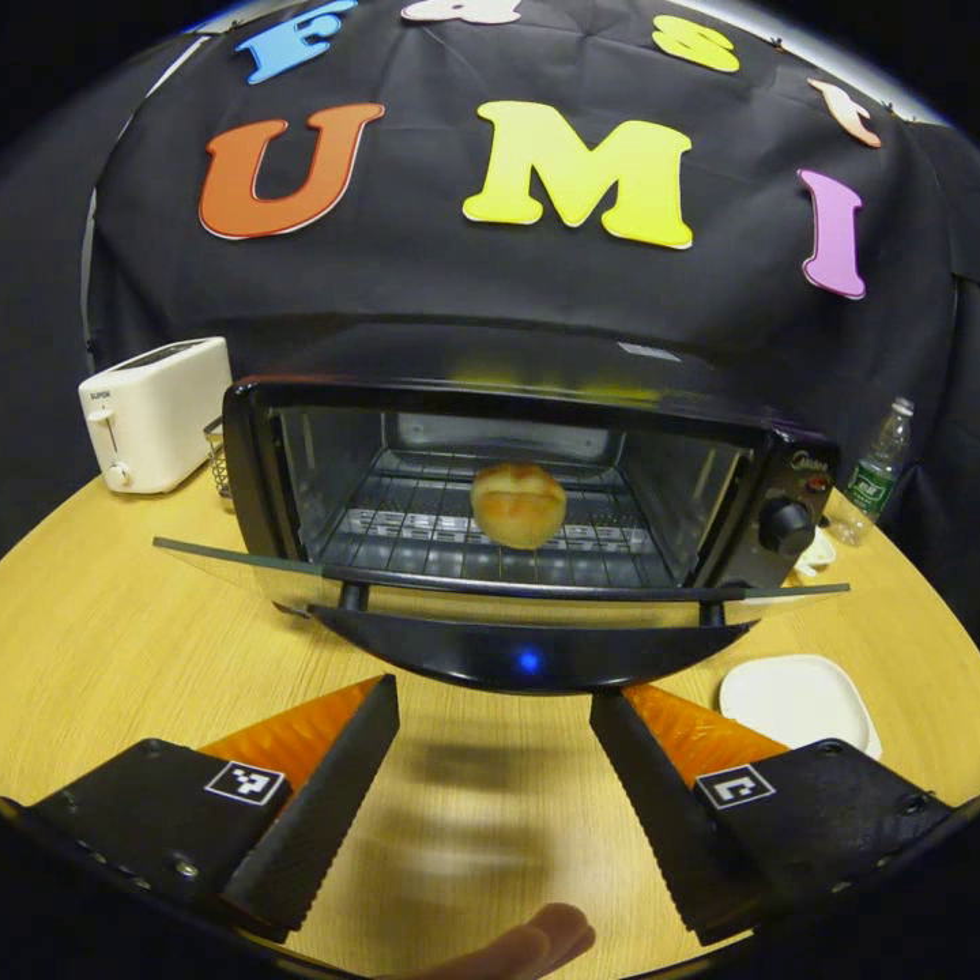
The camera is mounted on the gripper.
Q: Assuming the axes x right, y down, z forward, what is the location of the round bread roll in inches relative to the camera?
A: (0.4, 0.2, 10.5)
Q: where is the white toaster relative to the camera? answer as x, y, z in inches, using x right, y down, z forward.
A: (-14.0, -3.9, 12.9)
